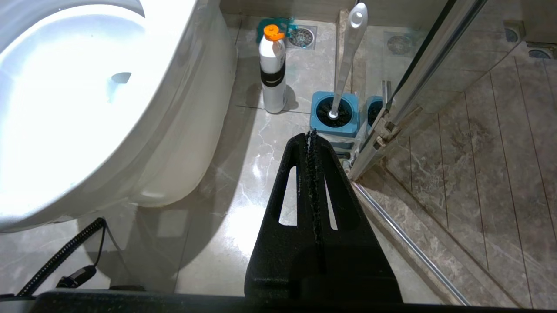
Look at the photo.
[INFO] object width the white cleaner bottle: 59 mm
